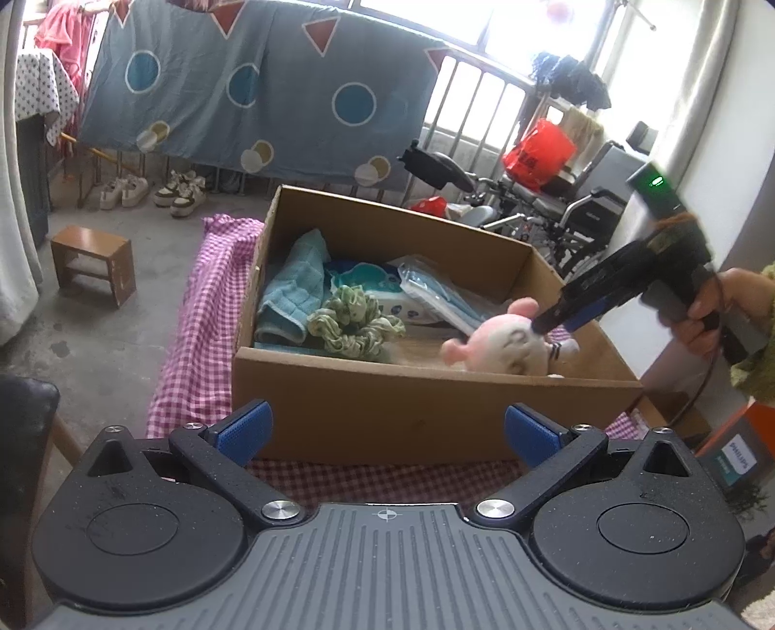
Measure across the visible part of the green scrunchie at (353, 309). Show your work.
Real span ~ 6.6 cm
Opposite edges: (327, 299), (379, 351)
Span in pixels = sqrt((379 - 327)**2 + (351 - 299)**2) = 74 px
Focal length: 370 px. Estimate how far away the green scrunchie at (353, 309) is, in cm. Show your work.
Distance from the camera = focal length * real span / span in pixels = 370 * 6.6 / 74 = 33.0 cm
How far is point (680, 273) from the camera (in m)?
0.205
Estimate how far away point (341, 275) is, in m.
0.401
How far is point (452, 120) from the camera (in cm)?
160.7
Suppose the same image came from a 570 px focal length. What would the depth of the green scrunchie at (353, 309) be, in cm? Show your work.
Distance from the camera = focal length * real span / span in pixels = 570 * 6.6 / 74 = 50.8 cm
